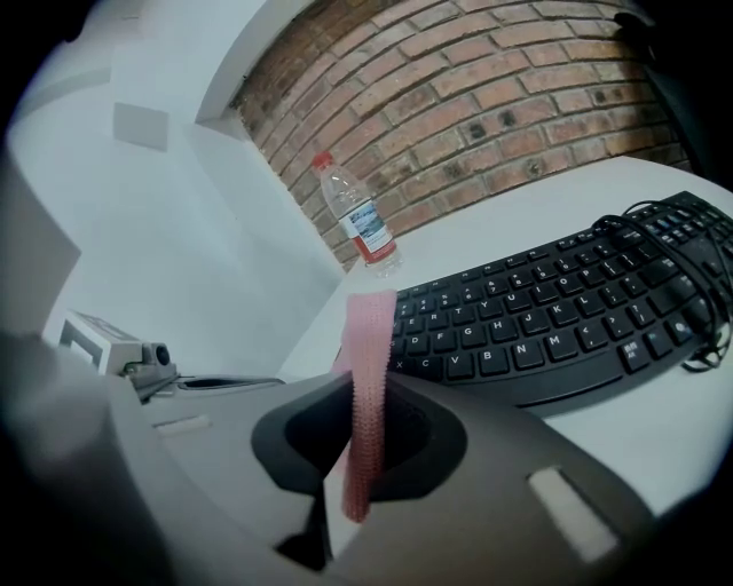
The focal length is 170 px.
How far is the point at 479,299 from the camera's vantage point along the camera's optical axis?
11.7 cm

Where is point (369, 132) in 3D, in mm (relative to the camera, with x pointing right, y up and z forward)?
(4, 366, 325)

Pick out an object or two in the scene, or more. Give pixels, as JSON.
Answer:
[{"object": "pink cloth", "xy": [370, 343]}]

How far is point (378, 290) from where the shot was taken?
0.933ft

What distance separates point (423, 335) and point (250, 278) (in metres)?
0.426

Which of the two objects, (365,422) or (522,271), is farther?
(522,271)

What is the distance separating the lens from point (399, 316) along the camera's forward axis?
0.156 metres

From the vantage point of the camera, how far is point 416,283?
0.237 metres

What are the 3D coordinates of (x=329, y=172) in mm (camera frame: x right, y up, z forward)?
(-59, 179, 235)

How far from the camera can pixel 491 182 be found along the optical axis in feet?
0.999

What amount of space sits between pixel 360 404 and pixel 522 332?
10.1 cm

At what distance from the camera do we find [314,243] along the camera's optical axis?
53.9 cm

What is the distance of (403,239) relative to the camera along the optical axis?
423 millimetres

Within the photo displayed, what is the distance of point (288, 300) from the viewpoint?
44.6 cm

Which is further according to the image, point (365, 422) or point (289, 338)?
point (289, 338)

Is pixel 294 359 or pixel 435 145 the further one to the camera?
pixel 435 145

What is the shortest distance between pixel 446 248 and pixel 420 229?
0.169m

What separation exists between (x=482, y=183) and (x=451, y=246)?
0.715 feet
